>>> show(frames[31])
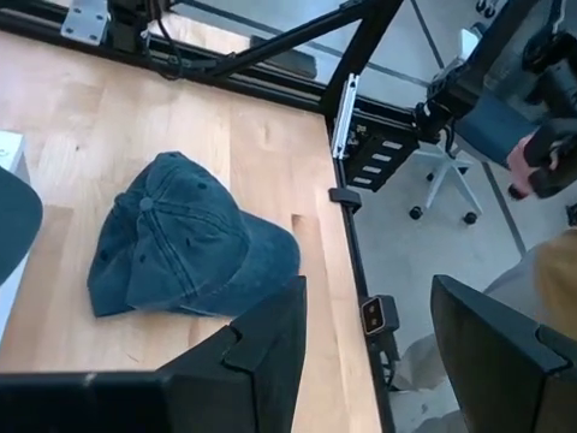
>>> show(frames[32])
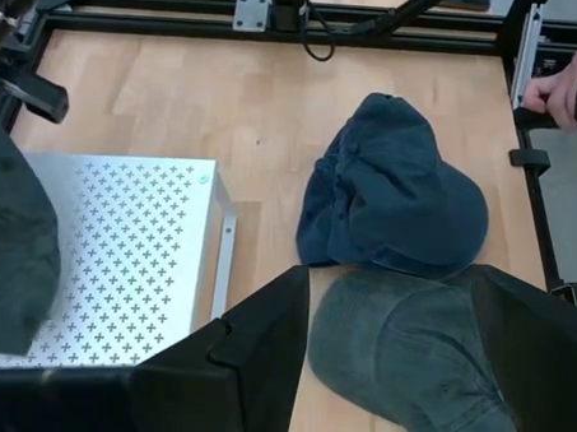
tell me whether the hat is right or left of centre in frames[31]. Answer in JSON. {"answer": "left"}
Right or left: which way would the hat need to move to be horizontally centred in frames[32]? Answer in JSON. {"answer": "left"}
